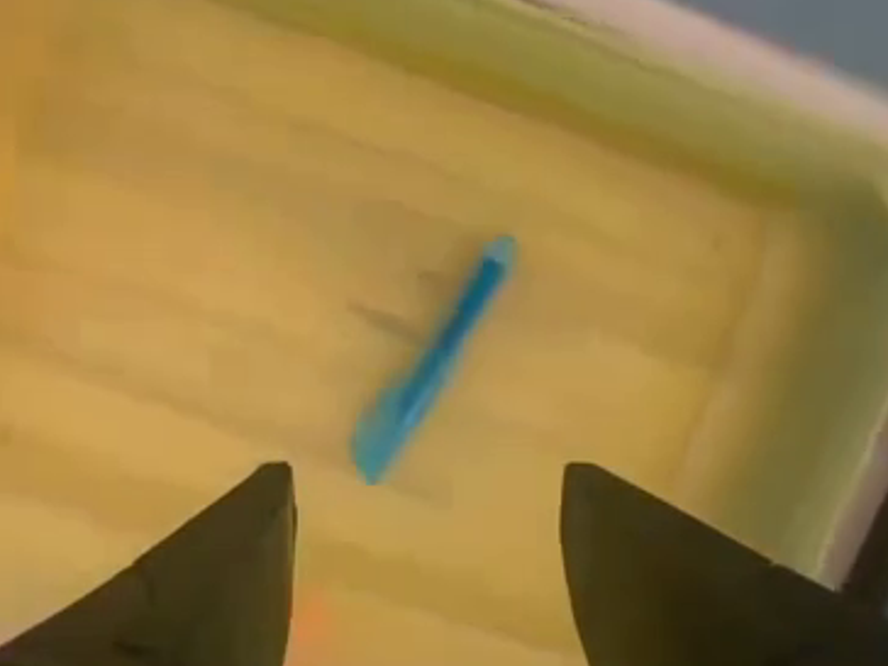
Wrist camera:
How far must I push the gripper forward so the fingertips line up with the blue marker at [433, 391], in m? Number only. 0.142
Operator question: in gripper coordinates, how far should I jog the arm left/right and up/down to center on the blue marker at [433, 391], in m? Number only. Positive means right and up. 0.014, -0.043
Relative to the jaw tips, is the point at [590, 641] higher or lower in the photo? lower
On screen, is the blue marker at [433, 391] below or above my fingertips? above
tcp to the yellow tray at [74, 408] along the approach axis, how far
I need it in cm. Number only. 13.9
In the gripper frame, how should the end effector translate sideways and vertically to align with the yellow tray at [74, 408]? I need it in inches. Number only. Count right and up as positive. -4.0, -1.9
